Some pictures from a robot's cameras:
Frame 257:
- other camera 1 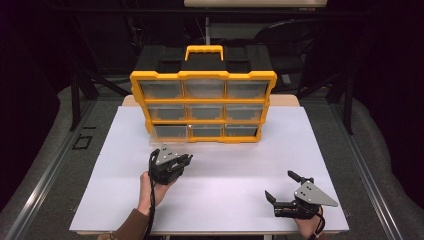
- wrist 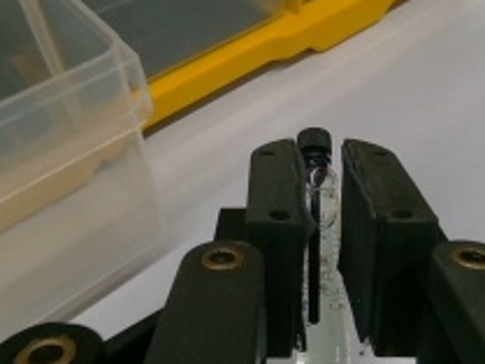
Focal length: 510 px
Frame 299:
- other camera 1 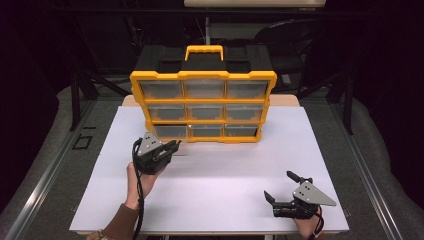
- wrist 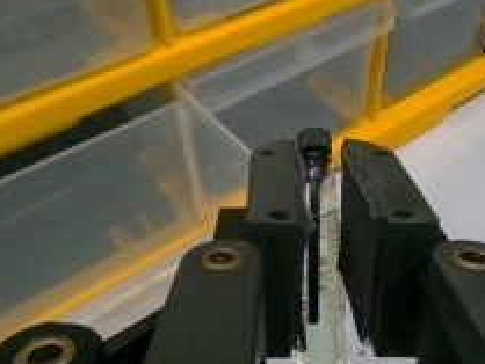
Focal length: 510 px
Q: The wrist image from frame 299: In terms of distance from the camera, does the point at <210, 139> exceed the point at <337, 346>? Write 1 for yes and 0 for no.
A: 1
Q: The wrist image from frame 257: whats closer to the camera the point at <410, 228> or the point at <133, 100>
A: the point at <410, 228>
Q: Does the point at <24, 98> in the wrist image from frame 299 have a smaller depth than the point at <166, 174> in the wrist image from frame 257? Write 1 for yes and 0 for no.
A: 1
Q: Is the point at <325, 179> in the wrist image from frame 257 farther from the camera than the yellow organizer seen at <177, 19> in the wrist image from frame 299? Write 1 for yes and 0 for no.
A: 0
